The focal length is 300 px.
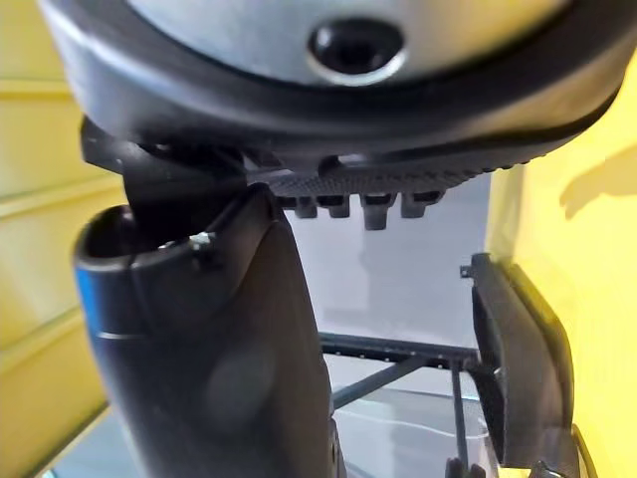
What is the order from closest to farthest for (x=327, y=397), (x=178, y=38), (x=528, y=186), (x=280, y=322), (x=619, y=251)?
1. (x=178, y=38)
2. (x=280, y=322)
3. (x=327, y=397)
4. (x=619, y=251)
5. (x=528, y=186)

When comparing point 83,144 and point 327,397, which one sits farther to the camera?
point 327,397

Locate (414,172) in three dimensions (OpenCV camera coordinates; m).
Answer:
(0.021, -0.017, 0.071)

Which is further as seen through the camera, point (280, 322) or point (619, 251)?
point (619, 251)

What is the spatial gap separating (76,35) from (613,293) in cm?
22.7

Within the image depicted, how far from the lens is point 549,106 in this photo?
2.09 inches

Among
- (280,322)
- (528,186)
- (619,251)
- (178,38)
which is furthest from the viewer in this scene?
(528,186)

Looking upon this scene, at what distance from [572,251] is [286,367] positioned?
0.730 ft

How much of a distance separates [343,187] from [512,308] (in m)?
0.250

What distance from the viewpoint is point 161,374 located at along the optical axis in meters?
0.052

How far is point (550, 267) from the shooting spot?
23.5cm

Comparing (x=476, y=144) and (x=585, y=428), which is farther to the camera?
(x=585, y=428)

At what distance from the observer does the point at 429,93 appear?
0.164 ft

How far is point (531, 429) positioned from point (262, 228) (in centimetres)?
25.3

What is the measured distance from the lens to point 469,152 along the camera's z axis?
63 mm

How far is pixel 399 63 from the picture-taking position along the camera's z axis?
0.047m

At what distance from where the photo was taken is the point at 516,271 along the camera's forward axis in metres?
0.310

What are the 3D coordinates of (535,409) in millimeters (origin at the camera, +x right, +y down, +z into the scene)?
(149, 114, 212)

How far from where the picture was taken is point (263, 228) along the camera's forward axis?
0.221 ft

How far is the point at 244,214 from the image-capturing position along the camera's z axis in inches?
2.40

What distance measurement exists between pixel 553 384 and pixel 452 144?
9.25 inches

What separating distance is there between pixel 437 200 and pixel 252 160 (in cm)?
5.9

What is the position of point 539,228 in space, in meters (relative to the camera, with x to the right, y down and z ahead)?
(0.185, -0.015, 0.259)
